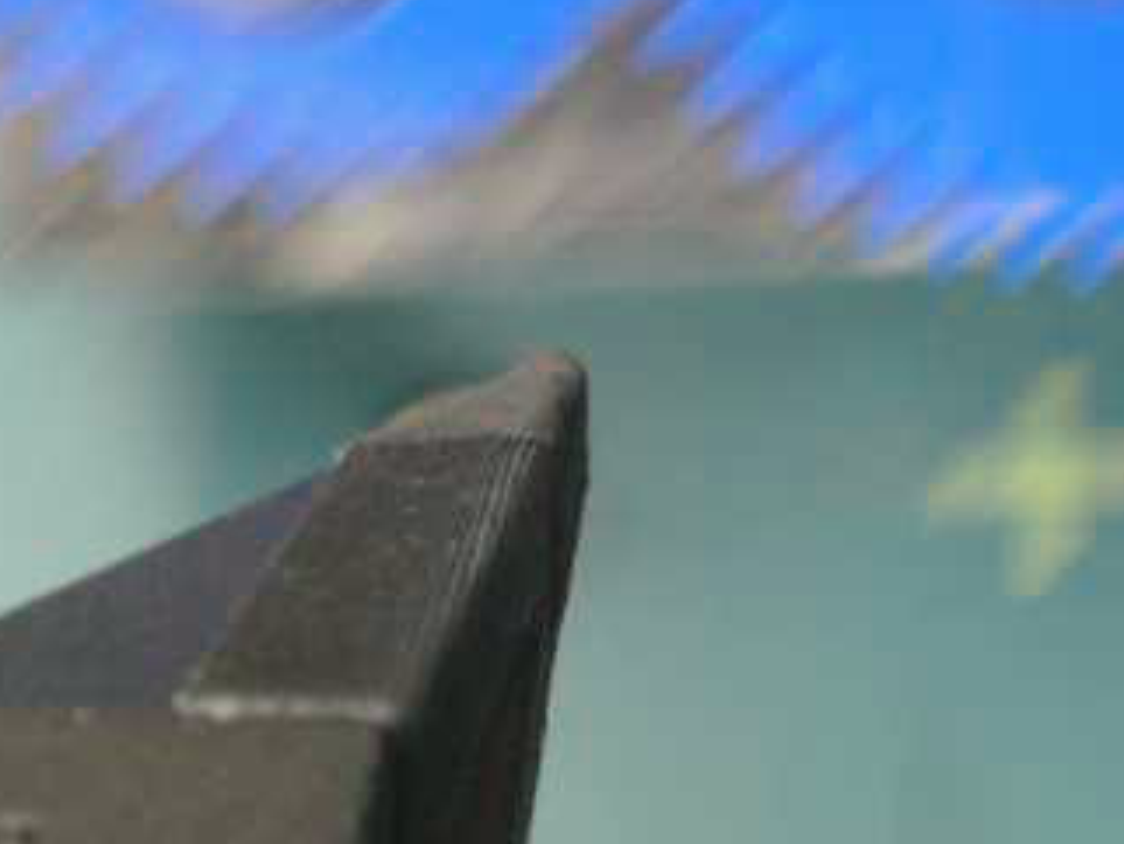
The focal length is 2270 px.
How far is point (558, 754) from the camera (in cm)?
29.9
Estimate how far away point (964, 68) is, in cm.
20.3
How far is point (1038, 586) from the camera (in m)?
0.293
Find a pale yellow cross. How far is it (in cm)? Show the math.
Pixel: (1038, 474)
Opposite edges: (996, 429), (1095, 528)
Size in the image = sqrt((1095 - 996)^2 + (528 - 429)^2) = 140 px
True size: about 1.9 cm
Depth = focal length * true size / size in the image = 2270 * 1.9 / 140 = 30.8 cm
